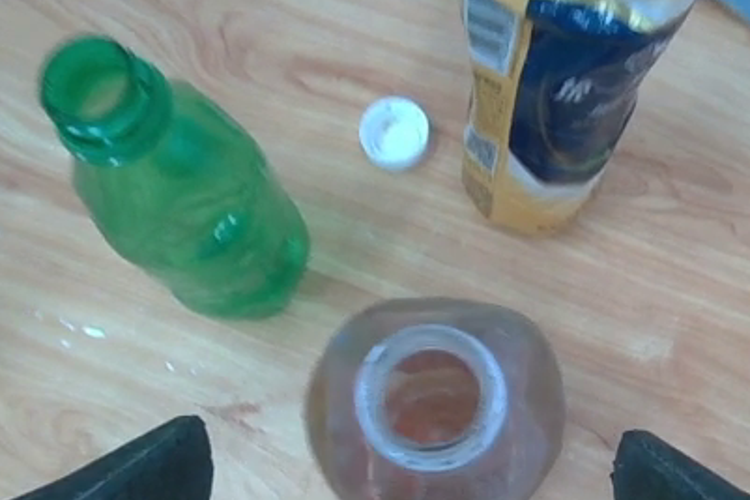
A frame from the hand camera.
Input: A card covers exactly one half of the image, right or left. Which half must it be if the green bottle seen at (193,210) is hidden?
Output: left
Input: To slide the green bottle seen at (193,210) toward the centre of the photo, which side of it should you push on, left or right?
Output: left
